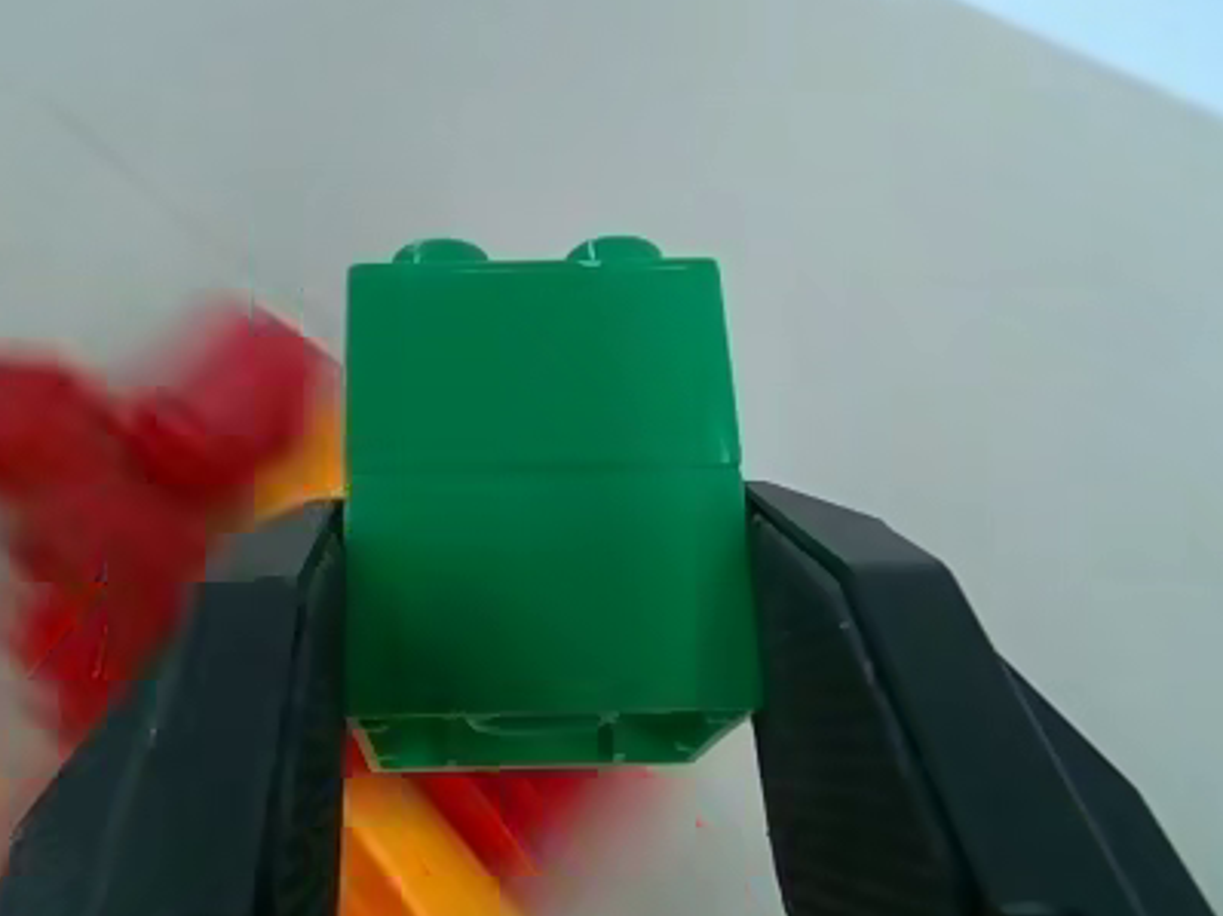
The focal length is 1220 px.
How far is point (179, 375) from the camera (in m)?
0.255
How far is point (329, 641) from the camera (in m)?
0.081
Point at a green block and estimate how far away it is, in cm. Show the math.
Location: (544, 519)
Endpoints: (546, 265), (554, 765)
Size in pixels = √((554 − 546)² + (765 − 265)²) = 500 px
Physical size ≈ 4.1 cm
Depth = focal length × physical size ÷ size in pixels = 1220 × 4.1 ÷ 500 = 10.0 cm
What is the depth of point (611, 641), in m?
0.091
